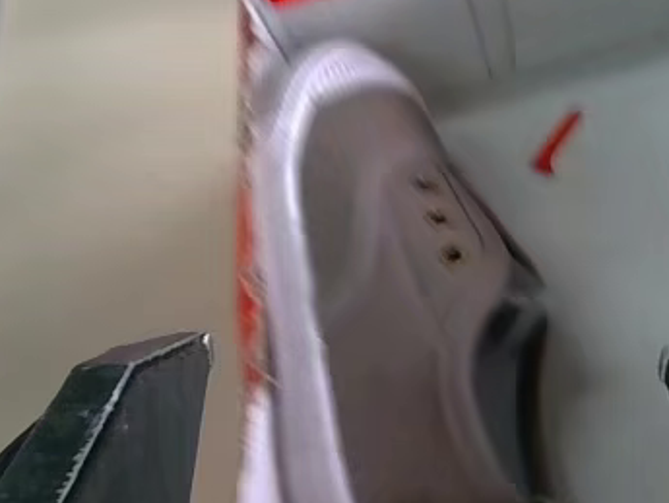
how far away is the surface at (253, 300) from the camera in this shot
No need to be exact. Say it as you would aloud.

one hundred seventy-eight millimetres

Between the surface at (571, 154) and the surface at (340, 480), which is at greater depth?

the surface at (571, 154)

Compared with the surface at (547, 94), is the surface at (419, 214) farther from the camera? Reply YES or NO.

NO

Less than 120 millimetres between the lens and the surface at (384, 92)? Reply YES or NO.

NO

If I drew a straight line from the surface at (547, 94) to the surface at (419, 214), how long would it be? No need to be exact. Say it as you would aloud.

eighty-three millimetres

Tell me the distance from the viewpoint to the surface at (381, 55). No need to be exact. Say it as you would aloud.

two hundred forty-four millimetres

